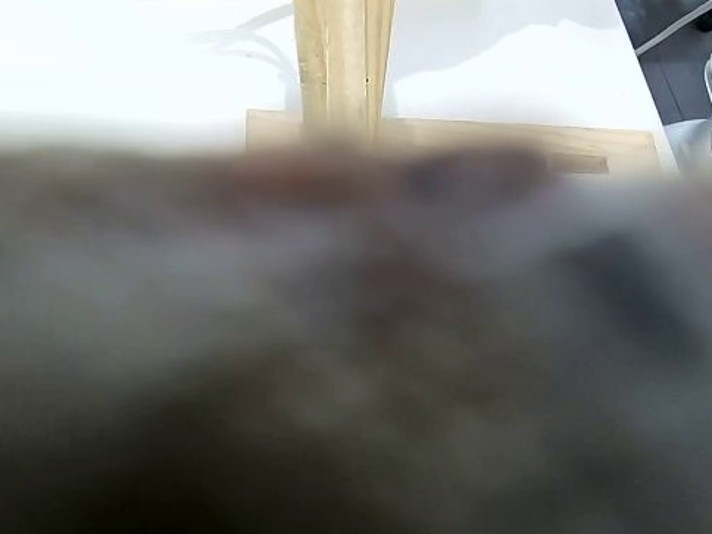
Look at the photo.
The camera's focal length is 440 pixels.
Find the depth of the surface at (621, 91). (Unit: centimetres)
~30.7 centimeters.

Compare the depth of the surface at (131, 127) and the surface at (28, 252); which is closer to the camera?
The surface at (28, 252).

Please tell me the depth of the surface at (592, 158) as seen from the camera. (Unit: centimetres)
~27.7 centimeters.

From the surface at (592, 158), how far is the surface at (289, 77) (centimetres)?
~19.1 centimeters.

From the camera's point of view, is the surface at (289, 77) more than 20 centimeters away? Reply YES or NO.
YES.

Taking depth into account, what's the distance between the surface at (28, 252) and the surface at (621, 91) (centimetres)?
~34.9 centimeters.

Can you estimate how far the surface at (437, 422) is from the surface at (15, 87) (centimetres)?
~28.3 centimeters.

